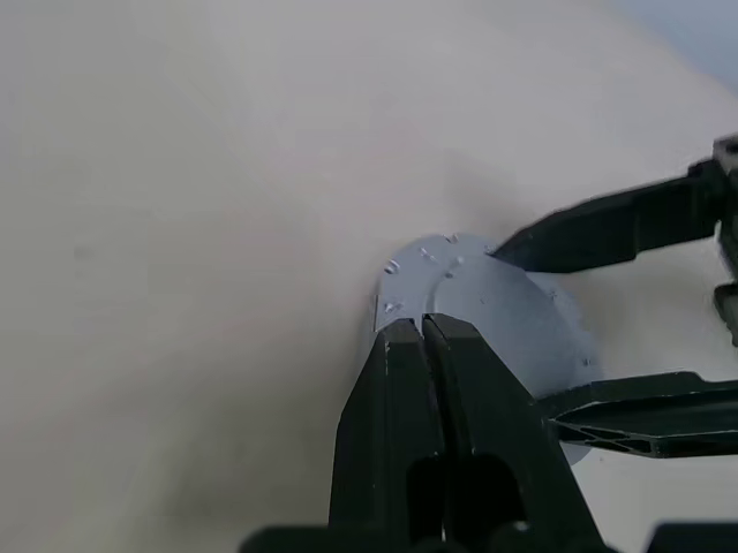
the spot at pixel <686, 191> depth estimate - 15.8 cm
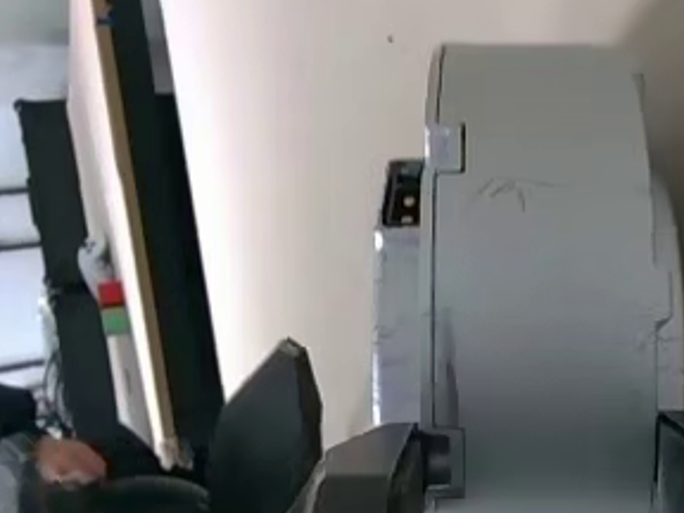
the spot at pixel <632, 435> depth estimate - 9.3 cm
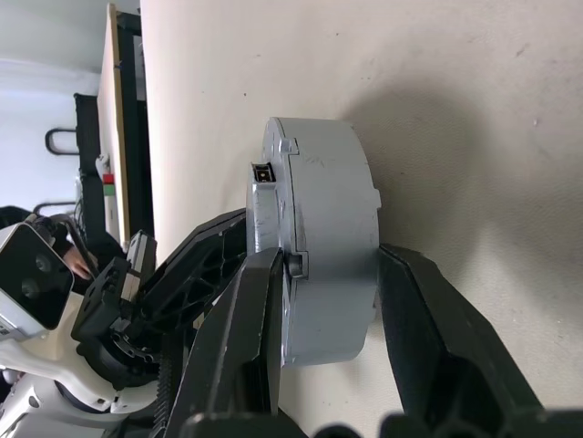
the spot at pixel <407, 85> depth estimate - 12.2 cm
